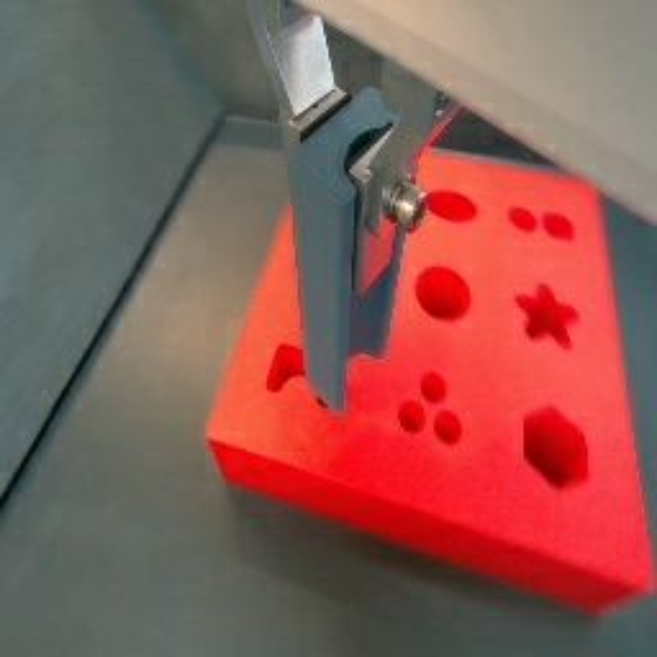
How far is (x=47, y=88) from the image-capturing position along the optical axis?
327 mm

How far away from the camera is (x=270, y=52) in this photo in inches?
4.37

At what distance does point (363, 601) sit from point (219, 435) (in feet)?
0.353

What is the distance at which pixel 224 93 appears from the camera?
446mm

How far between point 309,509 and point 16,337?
22.2cm

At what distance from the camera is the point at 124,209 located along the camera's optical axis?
35.1cm

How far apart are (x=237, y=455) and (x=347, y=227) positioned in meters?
0.142

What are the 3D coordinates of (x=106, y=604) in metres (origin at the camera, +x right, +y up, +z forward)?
(-0.124, -0.120, 0.228)

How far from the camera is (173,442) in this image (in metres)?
0.274

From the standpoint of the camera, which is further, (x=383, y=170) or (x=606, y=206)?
(x=606, y=206)

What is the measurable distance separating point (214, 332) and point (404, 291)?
150 millimetres

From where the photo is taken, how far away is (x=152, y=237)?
14.46 inches

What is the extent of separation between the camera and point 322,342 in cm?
16.6

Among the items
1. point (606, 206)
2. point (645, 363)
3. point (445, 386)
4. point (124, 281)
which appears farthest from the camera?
point (606, 206)

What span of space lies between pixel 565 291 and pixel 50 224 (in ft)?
1.233

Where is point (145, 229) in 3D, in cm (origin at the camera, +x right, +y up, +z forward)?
(-16.0, 6.7, 36.1)

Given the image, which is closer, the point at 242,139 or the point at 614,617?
the point at 614,617

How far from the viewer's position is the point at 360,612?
8.78 inches

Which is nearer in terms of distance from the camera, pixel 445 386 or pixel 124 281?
pixel 445 386

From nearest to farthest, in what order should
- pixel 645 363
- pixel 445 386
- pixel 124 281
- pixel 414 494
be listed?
pixel 414 494 < pixel 445 386 < pixel 645 363 < pixel 124 281

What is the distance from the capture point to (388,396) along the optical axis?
0.230 metres

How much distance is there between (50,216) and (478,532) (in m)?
0.340

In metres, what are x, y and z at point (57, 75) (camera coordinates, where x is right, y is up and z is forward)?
(-0.223, 0.160, 0.335)
